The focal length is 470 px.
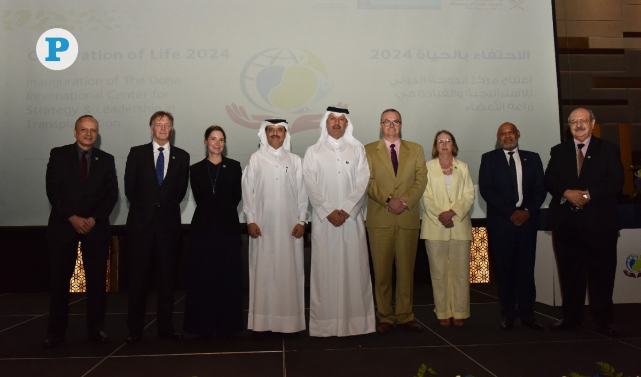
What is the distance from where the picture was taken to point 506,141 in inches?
145

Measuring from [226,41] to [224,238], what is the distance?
8.27ft

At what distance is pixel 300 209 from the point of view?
11.5 ft

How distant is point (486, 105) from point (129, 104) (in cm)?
381

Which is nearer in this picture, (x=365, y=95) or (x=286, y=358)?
(x=286, y=358)

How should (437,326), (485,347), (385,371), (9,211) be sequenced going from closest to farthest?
(385,371), (485,347), (437,326), (9,211)

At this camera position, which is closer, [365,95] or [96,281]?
[96,281]

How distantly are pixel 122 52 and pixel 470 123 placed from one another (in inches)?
149

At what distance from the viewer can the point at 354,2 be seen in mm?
5059

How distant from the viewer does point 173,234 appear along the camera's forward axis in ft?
11.3

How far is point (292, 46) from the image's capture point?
5.03 meters

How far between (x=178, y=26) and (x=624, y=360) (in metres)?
4.81

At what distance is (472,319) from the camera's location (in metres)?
3.88

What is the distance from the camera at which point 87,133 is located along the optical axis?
335cm

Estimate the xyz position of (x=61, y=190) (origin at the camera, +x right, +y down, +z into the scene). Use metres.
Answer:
(-1.85, 0.01, 3.32)

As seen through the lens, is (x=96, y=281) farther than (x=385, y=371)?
Yes

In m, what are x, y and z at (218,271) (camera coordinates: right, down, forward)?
(-0.74, 0.60, 3.38)

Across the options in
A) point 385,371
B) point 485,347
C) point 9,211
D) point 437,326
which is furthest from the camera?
point 9,211

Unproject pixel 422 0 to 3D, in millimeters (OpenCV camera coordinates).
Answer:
(1125, -2065, 5125)

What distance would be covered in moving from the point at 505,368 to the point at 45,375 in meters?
2.55

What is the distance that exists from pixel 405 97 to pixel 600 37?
2.85m

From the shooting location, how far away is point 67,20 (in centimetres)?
492

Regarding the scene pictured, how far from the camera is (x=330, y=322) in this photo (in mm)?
3357
